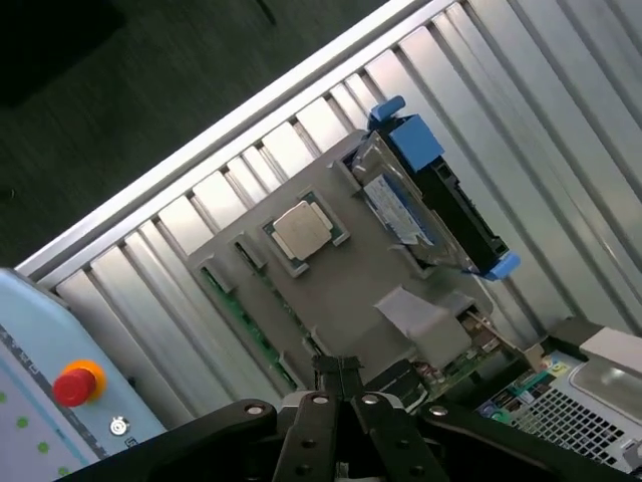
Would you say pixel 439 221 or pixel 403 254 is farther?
pixel 403 254

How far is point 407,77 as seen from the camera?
376mm

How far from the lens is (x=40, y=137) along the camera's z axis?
3.939 feet

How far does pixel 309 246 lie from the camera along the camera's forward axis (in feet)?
1.163

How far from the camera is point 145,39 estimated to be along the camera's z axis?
1202mm

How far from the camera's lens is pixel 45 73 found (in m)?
1.200

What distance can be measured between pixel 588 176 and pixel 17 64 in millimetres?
1524

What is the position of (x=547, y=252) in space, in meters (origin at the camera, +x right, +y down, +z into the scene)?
(0.223, 0.007, 0.386)

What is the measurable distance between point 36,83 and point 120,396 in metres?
1.276

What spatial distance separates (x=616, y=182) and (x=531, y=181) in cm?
8.7

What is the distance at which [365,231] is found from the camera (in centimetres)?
37.0

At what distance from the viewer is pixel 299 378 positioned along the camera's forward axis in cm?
35.4

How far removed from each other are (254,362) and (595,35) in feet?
1.501

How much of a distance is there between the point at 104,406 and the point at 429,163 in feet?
1.077

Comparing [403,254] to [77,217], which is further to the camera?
[77,217]

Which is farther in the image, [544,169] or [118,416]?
[544,169]

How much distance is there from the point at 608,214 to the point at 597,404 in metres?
0.197

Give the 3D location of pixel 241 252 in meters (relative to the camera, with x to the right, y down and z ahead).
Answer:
(-0.068, 0.006, 0.343)

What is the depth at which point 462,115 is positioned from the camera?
0.379 meters

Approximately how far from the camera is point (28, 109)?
120.1 cm

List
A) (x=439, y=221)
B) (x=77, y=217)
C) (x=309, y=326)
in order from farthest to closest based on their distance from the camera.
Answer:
(x=77, y=217) > (x=309, y=326) > (x=439, y=221)

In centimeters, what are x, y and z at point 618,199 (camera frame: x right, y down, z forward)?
(29.6, -4.6, 38.7)

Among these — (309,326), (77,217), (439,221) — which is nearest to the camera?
(439,221)
